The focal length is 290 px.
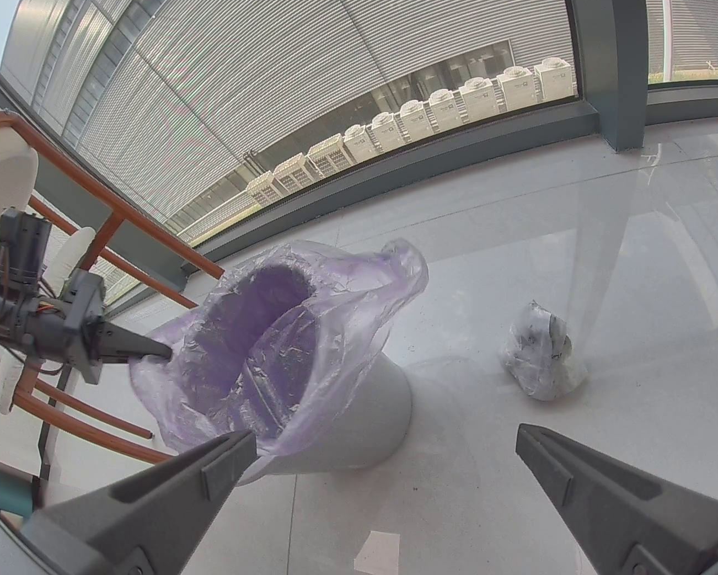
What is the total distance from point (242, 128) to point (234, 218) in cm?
34.6

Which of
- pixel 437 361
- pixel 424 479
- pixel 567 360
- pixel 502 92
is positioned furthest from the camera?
pixel 502 92

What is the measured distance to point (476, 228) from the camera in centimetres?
48.7

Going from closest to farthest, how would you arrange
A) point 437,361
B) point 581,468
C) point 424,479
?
point 581,468 < point 424,479 < point 437,361

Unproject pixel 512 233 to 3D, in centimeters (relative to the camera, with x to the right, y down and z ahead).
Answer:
(26.0, -9.4, 44.2)

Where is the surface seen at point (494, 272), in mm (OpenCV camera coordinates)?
(214, -24, 423)

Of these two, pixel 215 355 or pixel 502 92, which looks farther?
pixel 502 92

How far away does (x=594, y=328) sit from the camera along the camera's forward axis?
0.298 m

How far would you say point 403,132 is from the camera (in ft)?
2.097

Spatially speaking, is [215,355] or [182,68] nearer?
[215,355]

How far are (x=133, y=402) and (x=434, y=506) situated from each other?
3.580 ft

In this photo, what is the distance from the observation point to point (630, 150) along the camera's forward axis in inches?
14.94

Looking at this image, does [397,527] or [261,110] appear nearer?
[397,527]

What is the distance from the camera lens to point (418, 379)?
40.2cm

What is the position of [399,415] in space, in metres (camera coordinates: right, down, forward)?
(0.049, 0.163, 0.342)

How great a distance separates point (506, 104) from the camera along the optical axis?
1.727ft

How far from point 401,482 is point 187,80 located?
0.934 m

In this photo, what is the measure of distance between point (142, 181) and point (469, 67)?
104.7cm

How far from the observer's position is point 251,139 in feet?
2.302

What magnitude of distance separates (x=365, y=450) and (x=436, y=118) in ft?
2.205

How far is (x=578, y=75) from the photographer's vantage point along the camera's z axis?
0.413 meters

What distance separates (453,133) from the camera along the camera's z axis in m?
0.598

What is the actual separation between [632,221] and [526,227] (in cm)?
17.9
